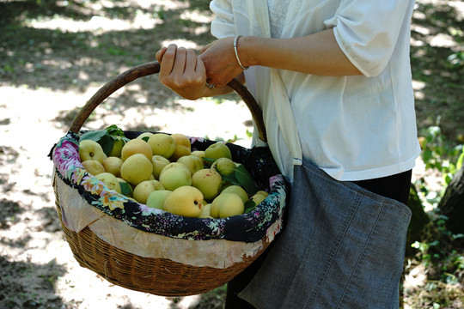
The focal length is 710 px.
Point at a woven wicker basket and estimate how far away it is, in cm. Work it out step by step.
Pixel: (159, 264)
Edges: (70, 130), (217, 287)
Apparent size = sqrt((217 - 70)^2 + (287 - 130)^2) = 215 px
Physical size: about 39.1 cm
Depth = focal length * physical size / apparent size = 710 * 39.1 / 215 = 129.1 cm
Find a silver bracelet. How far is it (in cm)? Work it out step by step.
Pixel: (236, 51)
Edges: (235, 37), (243, 69)
Apparent size = sqrt((243 - 235)^2 + (69 - 37)^2) = 33 px
Physical size: about 6.2 cm
Depth = focal length * physical size / apparent size = 710 * 6.2 / 33 = 133.4 cm
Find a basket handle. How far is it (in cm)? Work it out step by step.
Pixel: (150, 71)
Edges: (95, 93), (257, 104)
Apparent size = sqrt((257 - 95)^2 + (104 - 93)^2) = 162 px
Physical size: about 31.4 cm
Depth = focal length * physical size / apparent size = 710 * 31.4 / 162 = 137.6 cm
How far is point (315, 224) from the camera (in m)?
1.340
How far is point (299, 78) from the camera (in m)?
1.344
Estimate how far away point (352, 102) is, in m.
1.299
